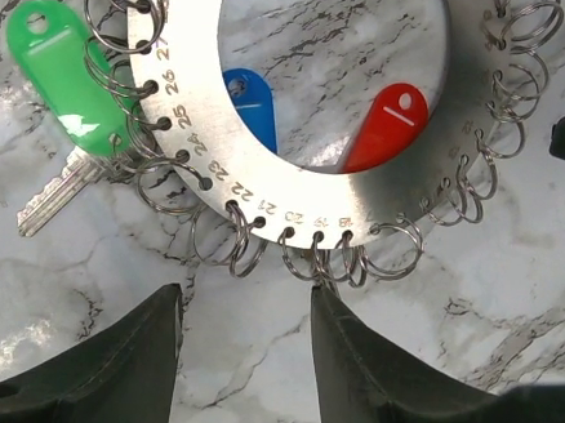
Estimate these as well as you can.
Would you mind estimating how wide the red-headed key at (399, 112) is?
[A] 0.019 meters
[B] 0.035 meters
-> [A] 0.019 meters
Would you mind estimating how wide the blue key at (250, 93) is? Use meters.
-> 0.012 meters
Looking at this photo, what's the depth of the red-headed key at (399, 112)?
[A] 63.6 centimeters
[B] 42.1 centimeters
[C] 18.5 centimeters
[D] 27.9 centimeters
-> [C] 18.5 centimeters
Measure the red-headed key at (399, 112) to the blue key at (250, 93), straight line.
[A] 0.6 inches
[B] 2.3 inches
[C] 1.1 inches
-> [B] 2.3 inches
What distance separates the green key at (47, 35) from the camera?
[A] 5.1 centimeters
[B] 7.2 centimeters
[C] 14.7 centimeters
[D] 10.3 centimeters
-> [C] 14.7 centimeters
